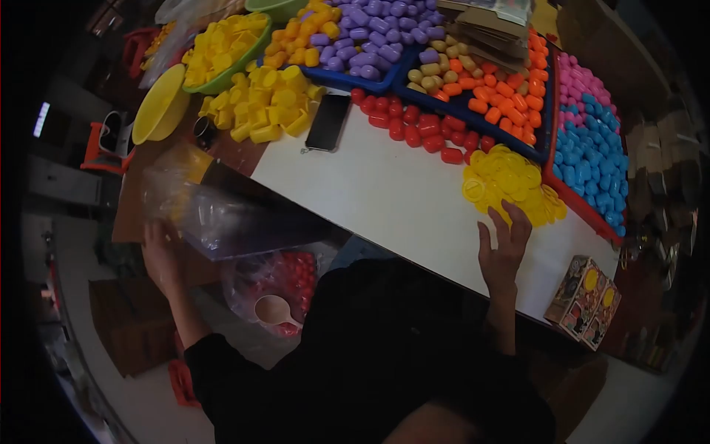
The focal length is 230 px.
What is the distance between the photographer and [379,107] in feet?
1.47

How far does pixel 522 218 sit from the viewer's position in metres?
0.27

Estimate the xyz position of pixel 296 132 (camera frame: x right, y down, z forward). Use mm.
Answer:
(-170, -205, 477)

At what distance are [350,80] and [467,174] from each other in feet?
1.05

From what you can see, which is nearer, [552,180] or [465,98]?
[552,180]

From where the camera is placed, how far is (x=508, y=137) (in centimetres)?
39.7

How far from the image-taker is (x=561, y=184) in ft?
1.20

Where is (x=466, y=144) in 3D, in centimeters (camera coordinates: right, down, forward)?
(20.6, -16.5, 43.8)

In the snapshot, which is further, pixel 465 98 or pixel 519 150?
pixel 465 98

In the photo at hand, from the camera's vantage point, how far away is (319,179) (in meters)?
0.48

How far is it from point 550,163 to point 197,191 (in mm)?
854

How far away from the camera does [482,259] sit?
1.021ft

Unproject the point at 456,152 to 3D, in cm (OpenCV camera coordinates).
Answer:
(18.0, -14.2, 43.6)

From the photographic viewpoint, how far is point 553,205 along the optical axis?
405 millimetres

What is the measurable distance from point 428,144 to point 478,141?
0.391ft

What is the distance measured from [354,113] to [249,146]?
0.28 meters

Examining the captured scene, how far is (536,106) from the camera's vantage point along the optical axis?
38.1 centimetres

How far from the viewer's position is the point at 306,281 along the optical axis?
1.05 metres

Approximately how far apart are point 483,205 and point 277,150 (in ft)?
1.56

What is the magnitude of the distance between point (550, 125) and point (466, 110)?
21.3 cm
